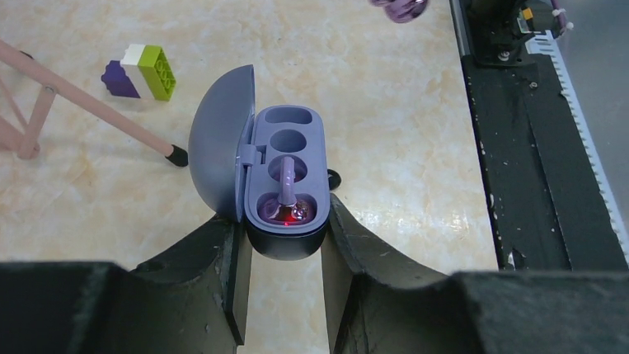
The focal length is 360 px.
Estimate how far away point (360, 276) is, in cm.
6.8
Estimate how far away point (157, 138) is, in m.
0.371
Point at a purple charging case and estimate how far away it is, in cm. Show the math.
Position in the image: (241, 143)
Edges: (195, 115), (328, 212)
Apparent span = √((328 − 195)² + (212 − 115)²) = 165 px
Real span ≈ 5.0 cm
Distance from the camera = focal length × real span ÷ apparent span = 360 × 5.0 ÷ 165 = 10.9 cm
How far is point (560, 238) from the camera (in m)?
0.358
